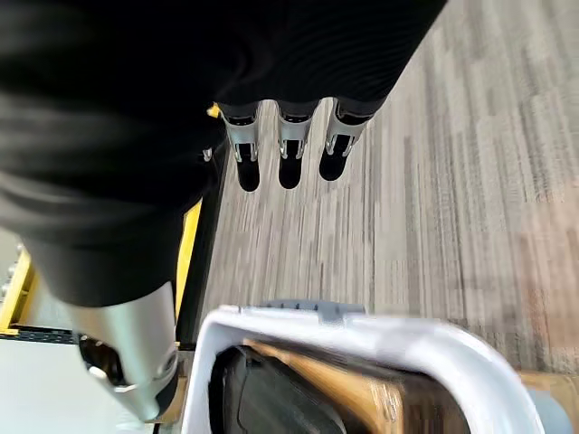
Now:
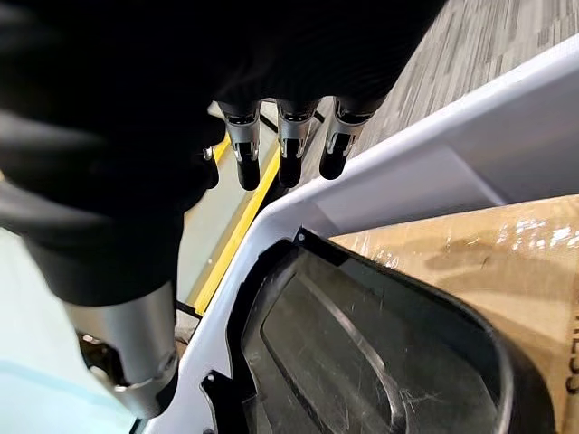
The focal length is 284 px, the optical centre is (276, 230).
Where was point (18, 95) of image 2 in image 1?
on the gripper
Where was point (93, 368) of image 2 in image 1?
on the gripper
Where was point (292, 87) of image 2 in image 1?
on the gripper
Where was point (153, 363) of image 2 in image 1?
on the gripper
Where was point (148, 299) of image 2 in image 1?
on the gripper
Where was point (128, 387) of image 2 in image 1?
on the gripper
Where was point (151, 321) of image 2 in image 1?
on the gripper
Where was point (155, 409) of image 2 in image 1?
on the gripper
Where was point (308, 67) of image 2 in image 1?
on the gripper
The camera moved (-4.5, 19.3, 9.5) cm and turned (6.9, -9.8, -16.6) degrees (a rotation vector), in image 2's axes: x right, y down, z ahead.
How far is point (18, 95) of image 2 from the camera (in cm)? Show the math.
In image 1: it moves with the camera, so can't triangulate
Depth by eye ≈ 4.4 cm
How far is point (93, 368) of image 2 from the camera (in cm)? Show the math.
In image 1: it moves with the camera, so can't triangulate
Depth by eye ≈ 7.1 cm
